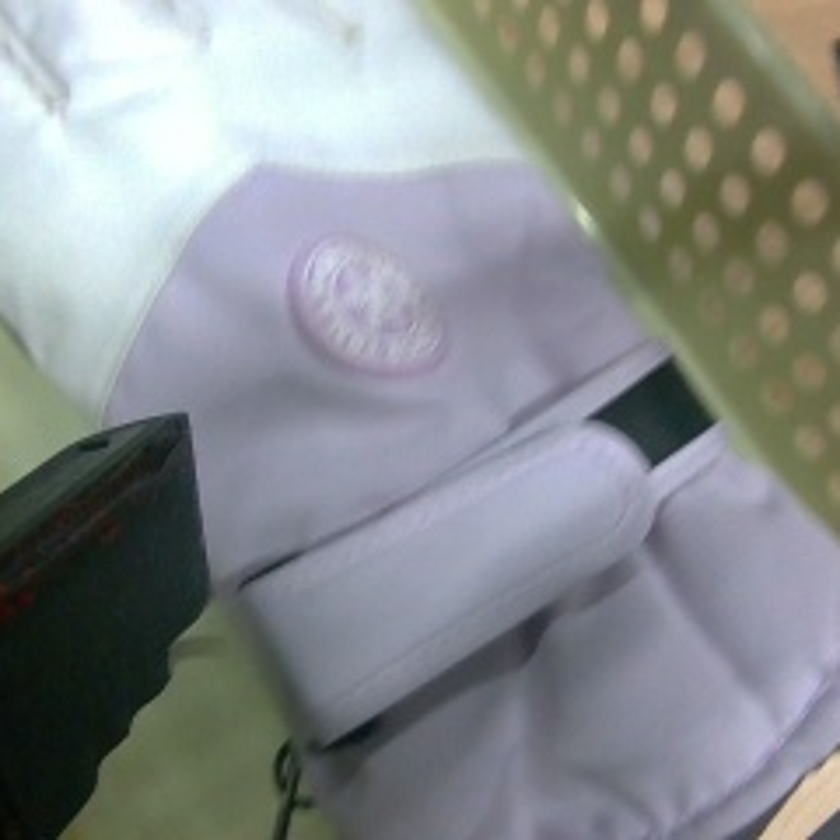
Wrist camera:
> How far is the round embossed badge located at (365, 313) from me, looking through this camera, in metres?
I'd estimate 0.135 metres.
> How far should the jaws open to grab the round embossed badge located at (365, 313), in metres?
It measures about 0.029 metres.
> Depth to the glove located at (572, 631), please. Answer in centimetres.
Estimated at 13.4 centimetres.
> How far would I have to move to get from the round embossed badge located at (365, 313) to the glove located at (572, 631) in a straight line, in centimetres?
It comes to 6.7 centimetres.
